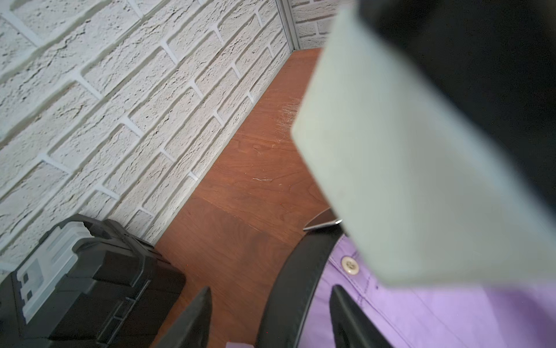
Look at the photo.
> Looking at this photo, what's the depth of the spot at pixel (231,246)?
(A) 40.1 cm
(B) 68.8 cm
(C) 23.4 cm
(A) 40.1 cm
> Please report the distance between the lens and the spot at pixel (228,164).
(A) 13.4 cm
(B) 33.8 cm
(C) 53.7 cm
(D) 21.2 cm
(C) 53.7 cm
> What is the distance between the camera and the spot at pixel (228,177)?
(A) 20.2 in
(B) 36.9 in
(A) 20.2 in
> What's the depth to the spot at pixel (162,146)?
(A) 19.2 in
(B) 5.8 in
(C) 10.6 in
(A) 19.2 in
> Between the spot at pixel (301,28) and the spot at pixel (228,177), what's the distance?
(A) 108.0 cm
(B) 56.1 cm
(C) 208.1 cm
(B) 56.1 cm
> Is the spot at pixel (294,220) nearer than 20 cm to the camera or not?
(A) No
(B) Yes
(A) No
